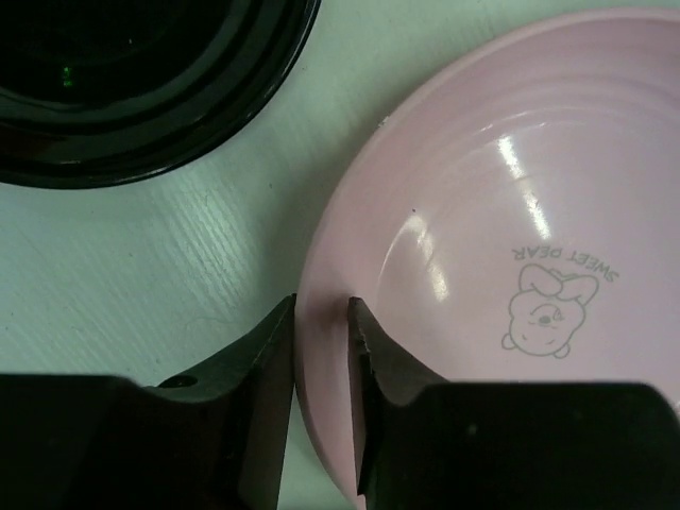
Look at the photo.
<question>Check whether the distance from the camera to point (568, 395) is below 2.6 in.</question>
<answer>Yes</answer>
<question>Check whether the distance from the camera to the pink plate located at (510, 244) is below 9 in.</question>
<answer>Yes</answer>
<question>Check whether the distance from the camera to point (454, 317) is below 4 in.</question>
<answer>No</answer>
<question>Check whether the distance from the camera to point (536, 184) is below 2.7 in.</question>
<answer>No</answer>
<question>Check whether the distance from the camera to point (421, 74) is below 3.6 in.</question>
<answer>No</answer>
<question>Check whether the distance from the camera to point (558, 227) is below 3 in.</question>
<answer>No</answer>
